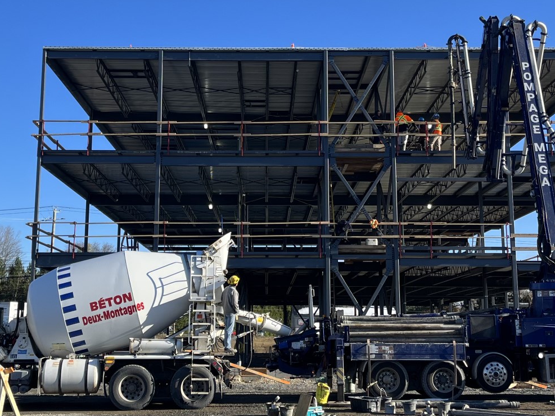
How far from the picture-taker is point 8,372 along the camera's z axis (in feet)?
47.0

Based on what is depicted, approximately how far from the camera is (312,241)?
36502 mm

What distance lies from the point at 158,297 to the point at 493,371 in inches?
309

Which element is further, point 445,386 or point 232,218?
point 232,218

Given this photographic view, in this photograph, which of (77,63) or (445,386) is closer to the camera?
(445,386)

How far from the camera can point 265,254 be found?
2591cm

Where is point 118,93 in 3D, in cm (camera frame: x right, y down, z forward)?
(-571, -415, 2841)

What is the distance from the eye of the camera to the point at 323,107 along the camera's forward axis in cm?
2524

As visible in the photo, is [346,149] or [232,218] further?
[232,218]

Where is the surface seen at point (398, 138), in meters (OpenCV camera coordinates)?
(3.89, -2.26, 25.65)

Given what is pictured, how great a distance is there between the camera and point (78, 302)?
16.9 metres

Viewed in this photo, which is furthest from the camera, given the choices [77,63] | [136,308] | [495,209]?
[495,209]

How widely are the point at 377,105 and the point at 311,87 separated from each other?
3092 mm

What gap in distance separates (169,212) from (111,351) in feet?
59.7

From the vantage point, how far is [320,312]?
26.1 metres

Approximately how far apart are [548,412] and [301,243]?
21620 millimetres

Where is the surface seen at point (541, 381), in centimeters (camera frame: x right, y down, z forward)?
(593, 389, 1832)

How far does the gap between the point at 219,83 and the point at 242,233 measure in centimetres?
576

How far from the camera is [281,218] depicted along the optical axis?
36980mm

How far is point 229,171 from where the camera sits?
93.1ft

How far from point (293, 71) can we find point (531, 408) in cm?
1348

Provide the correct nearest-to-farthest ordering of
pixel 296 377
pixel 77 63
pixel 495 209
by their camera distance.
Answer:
pixel 296 377
pixel 77 63
pixel 495 209

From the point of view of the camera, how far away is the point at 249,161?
24836mm
